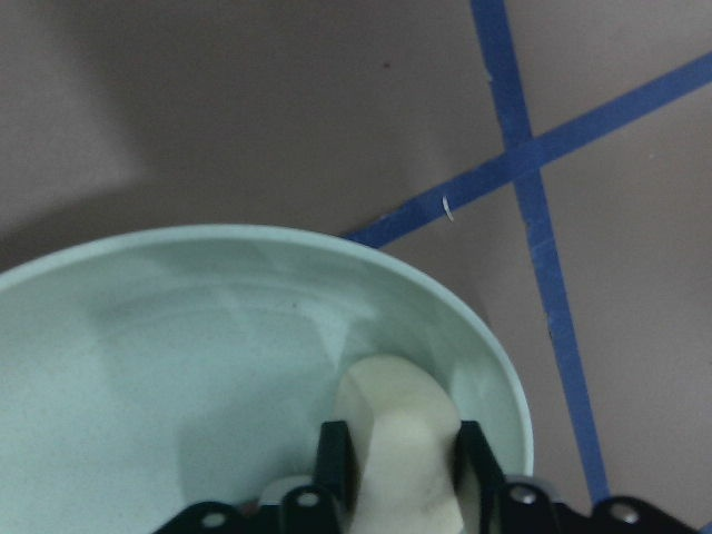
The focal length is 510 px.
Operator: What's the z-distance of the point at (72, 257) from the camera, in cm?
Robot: 10.6 cm
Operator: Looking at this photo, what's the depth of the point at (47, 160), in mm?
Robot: 121 mm
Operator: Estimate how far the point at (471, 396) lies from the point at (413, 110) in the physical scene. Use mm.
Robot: 91 mm
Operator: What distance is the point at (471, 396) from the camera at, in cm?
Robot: 16.6 cm
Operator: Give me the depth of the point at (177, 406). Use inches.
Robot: 5.9 in
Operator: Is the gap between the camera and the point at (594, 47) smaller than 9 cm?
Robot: no
